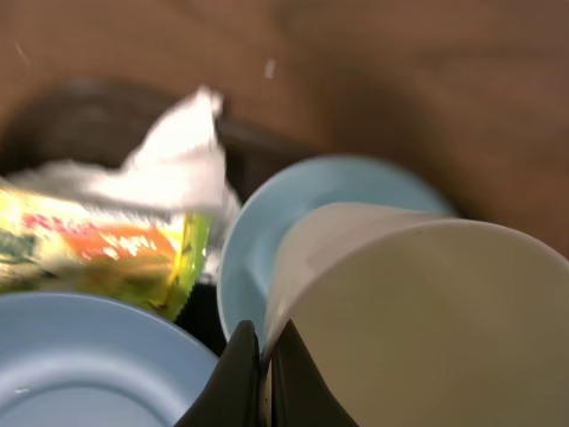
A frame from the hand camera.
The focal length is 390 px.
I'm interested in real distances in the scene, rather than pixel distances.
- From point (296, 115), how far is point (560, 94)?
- I'd say 203 millimeters.
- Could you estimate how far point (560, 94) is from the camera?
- About 299 millimeters from the camera.
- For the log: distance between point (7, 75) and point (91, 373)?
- Around 187 millimeters, point to point.
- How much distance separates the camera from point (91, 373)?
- Estimated at 186 millimeters.
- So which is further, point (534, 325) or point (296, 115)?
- That's point (296, 115).
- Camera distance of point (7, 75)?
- About 226 millimeters.
